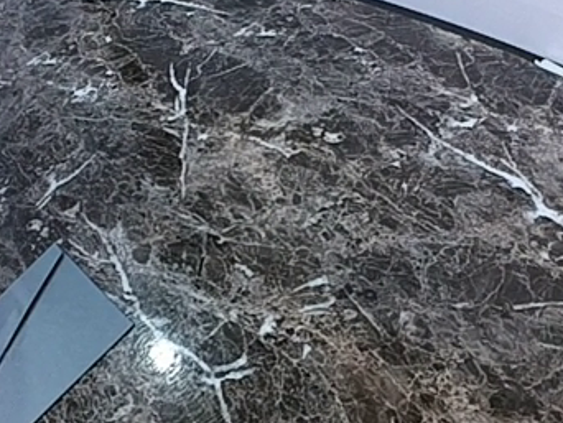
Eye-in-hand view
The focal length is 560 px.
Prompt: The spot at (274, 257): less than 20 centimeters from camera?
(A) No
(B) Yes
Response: A

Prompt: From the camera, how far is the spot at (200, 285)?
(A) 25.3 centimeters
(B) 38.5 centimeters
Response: B

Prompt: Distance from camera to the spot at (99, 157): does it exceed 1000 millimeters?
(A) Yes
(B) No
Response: B

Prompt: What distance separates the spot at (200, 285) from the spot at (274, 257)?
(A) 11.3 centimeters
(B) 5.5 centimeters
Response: B

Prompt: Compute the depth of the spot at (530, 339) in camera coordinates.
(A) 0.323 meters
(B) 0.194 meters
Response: A

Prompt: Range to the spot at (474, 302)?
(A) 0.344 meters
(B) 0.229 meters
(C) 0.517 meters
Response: A

